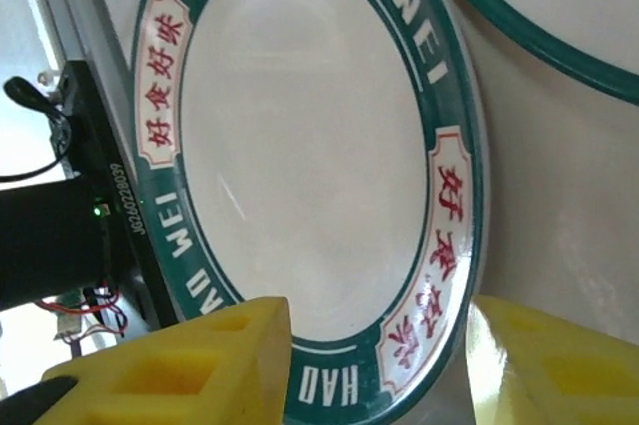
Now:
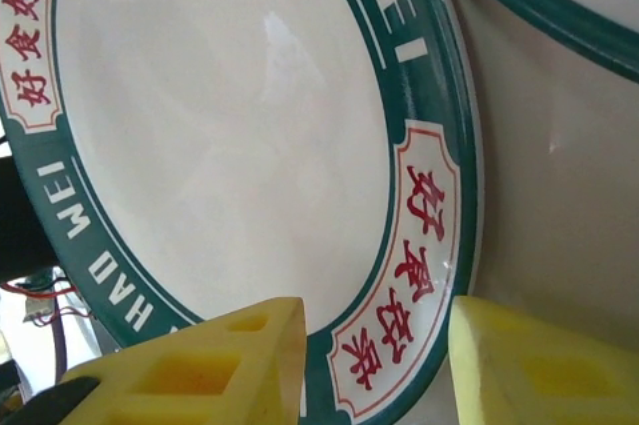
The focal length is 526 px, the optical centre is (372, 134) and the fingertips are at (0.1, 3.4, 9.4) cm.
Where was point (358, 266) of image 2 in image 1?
[402, 262]
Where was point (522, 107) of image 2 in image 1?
[524, 117]
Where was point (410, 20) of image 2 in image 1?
[436, 50]
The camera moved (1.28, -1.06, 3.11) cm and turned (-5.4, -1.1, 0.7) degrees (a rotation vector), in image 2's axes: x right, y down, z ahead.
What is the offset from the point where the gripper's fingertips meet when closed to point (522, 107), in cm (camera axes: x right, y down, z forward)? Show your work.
In image 1: (524, 117)
Lens distortion: small
Corrected for the turn = (524, 117) rotated by (5.4, 1.1, -0.7) degrees = (536, 65)
Shift in y = 65 - 107 = -42 px
Pixels from centre = 65 - 134 = -69 px
Depth = (focal length · move down - pixels from centre · move ahead) / shift = (526 · (-1.06) - (-69) · 3.11) / (-42) = (-557.56 - (-214.59)) / (-42) = -342.97 / (-42) = 8.2 cm
Right of the camera = (x - centre x) · depth / focal length = (522 - 372) · 8.2 / 526 = 2.3 cm
Down from the camera = (y - centre y) · depth / focal length = (107 - 134) · 8.2 / 526 = -0.4 cm
Offset = (right, down, depth) - fingertips = (2.3, -0.4, 8.2) - (0.1, 3.4, 9.4) = (2.2, -3.8, -1.2) cm
Between the fingers? no
